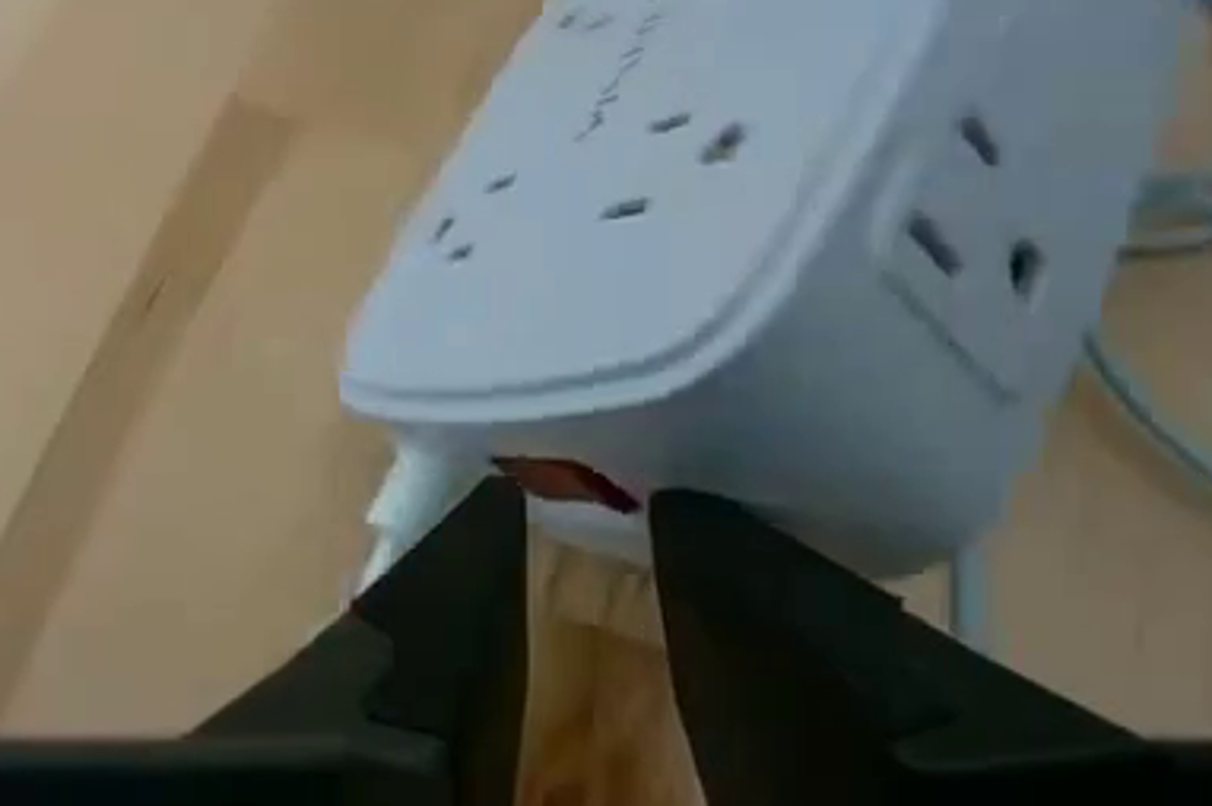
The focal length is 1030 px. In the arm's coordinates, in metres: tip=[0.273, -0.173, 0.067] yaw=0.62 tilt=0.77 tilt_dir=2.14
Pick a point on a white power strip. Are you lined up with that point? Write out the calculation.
White power strip: pixel (740, 287)
Going straight down, the gripper lands at: (595, 522)
Error right in the picture ≈ 0.010 m
Error up in the picture ≈ 0.015 m
Picture right, in the arm's axes = (cos(yaw), sin(yaw)) = (cos(0.62), sin(0.62)) = (0.814, 0.581)
Picture up, in the arm's axes = (-sin(yaw), cos(yaw)) = (-0.581, 0.814)
Move = error right · picture right + error up · picture up = 0.010 · (0.814, 0.581) + 0.015 · (-0.581, 0.814) = (-0.001, 0.018) m
Target = tip + move = (0.273, -0.173) + (-0.001, 0.018) = (0.272, -0.155) m
Length of the move = √((-0.001)² + 0.018²) = 0.018 m
Lined up (within 0.02 m)? 0.018 < 0.02, so yes
